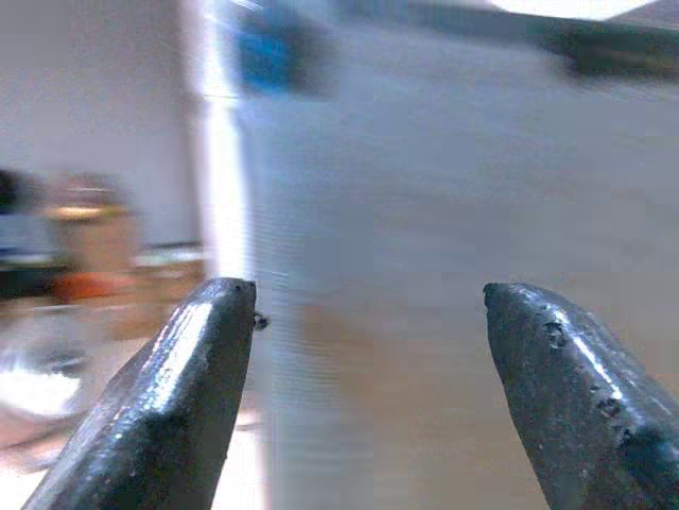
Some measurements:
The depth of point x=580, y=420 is 7cm.
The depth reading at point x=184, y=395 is 6cm.
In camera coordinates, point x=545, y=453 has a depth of 8cm.
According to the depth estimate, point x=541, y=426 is 8cm from the camera.
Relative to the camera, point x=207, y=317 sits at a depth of 7cm.
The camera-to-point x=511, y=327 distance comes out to 9cm.
